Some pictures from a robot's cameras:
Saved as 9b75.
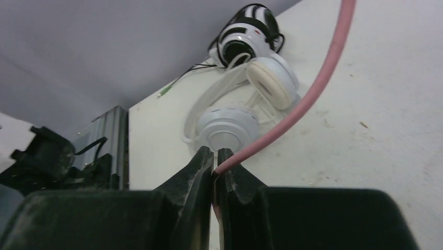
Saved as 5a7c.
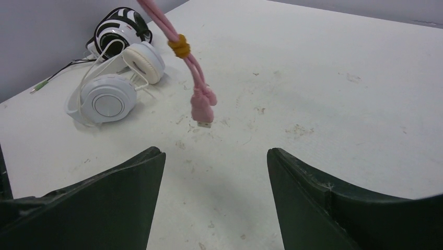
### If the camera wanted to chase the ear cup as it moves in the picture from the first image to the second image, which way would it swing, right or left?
Left

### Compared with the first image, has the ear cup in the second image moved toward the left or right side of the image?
Left

